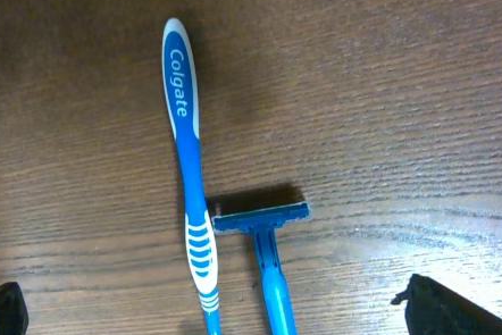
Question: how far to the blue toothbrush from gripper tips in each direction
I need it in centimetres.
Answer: left by 1.0, up by 5.4, forward by 7.9

